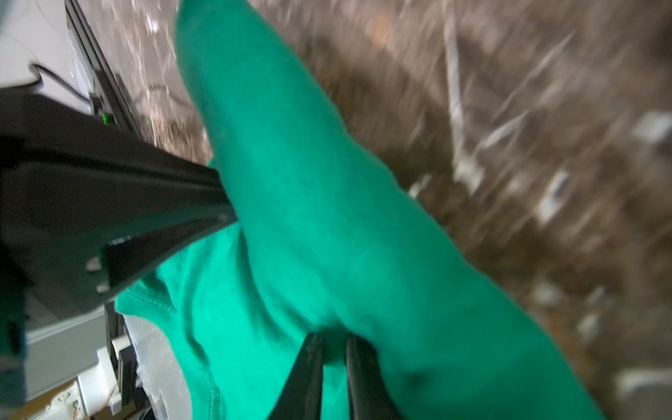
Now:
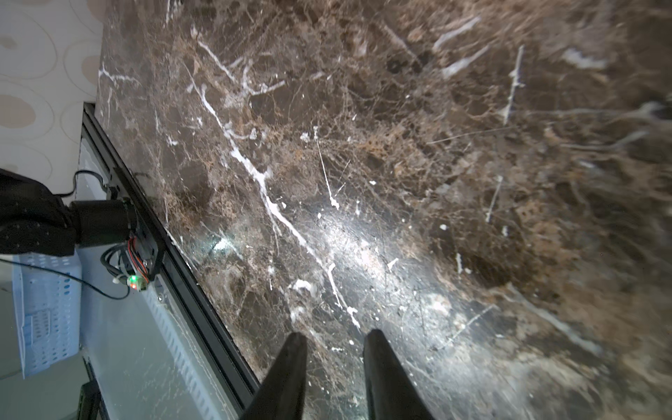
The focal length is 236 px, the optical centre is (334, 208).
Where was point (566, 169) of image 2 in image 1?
out of view
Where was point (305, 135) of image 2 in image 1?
out of view
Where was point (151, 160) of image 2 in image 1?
[132, 62]
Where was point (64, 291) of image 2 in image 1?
hidden
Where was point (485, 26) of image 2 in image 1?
out of view
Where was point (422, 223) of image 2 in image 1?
out of view
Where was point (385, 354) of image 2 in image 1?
on the gripper
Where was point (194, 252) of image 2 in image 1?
hidden
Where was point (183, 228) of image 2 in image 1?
hidden
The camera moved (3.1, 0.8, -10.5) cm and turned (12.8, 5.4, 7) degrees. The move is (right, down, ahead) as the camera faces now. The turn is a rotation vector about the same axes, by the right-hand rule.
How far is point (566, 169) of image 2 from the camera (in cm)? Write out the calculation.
Same point in image 1: out of view, so can't triangulate
Depth ≈ 10.9 cm
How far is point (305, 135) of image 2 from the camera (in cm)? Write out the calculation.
Same point in image 1: out of view, so can't triangulate
Depth ≈ 18.9 cm
